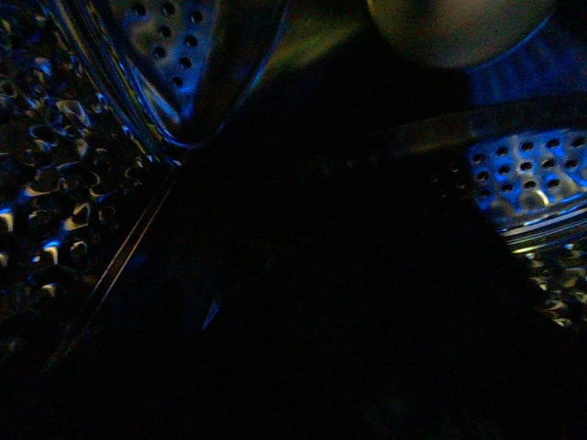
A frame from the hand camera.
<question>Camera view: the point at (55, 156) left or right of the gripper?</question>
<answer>I'm going with left.</answer>
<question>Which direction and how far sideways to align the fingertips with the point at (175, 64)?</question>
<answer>That's 0.102 metres to the left.</answer>
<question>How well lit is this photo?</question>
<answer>It is very dark, with only a few bluish highlights standing out from the black.</answer>
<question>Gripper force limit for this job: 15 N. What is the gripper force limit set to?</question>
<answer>The gripper force limit is 15 N.</answer>
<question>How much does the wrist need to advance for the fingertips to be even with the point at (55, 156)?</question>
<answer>About 0.152 metres.</answer>
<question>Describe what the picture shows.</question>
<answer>A very dark close view shows shiny pieces with rows of small holes, a smooth rounded pale object at the top, and bumpy, glinting textured areas at the left and right.</answer>
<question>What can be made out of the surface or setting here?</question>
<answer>Most of it is lost in shadow, but there is a bumpy, shiny textured area along the left side.</answer>
